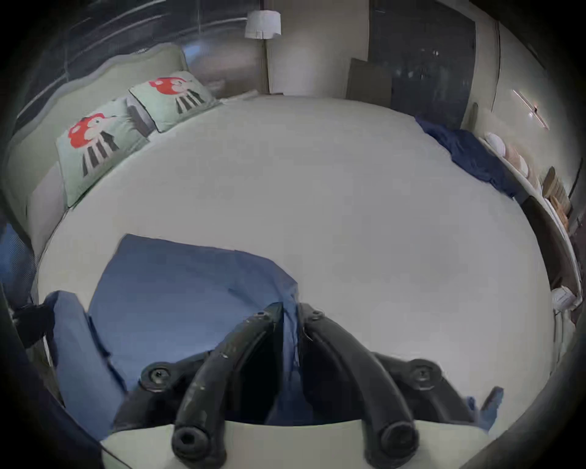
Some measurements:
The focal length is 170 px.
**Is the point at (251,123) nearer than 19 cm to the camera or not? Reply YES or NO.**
NO

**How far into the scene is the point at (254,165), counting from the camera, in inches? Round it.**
It's roughly 10 in from the lens.

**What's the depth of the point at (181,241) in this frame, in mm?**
The depth is 164 mm.

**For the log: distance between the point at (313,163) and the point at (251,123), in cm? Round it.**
That's roughly 30 cm.

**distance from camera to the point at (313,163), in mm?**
Maybe 246 mm.

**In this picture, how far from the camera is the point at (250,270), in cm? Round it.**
It's roughly 13 cm from the lens.

